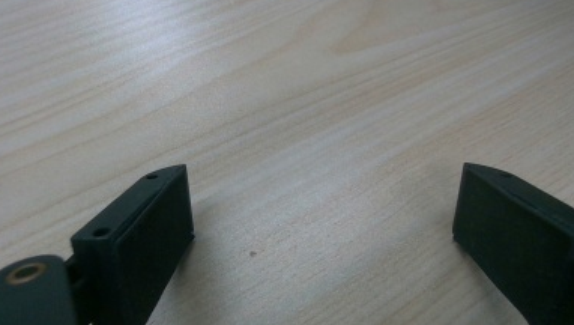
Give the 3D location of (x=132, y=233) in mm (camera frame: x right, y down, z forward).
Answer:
(-29, 13, 63)

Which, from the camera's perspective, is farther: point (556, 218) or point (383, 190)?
point (383, 190)

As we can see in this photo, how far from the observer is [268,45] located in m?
0.141

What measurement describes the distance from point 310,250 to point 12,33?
16.0 centimetres

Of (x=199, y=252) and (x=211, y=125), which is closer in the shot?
(x=199, y=252)

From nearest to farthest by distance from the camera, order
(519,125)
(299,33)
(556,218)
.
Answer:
(556,218)
(519,125)
(299,33)

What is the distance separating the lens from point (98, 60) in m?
0.138

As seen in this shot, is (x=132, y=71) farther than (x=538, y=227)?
Yes

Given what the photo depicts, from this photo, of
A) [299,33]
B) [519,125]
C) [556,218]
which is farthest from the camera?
[299,33]

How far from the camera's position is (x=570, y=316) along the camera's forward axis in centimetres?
6.2

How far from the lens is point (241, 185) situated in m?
0.111

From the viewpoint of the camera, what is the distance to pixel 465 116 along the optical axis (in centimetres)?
12.2

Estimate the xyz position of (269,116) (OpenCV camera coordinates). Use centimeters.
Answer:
(-0.6, -1.7, 12.4)

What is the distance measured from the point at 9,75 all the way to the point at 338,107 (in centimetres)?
13.4

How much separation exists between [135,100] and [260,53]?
0.176 feet

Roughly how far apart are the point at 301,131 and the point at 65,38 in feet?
0.375

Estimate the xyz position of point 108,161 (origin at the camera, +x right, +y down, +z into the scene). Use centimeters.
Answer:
(-6.2, 0.0, 11.6)

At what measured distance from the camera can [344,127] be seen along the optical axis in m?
0.121

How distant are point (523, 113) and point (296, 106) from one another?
88mm

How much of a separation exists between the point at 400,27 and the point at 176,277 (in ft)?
0.447

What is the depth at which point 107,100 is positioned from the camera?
129 millimetres

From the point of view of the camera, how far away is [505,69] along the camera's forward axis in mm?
133

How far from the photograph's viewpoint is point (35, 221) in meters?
0.106
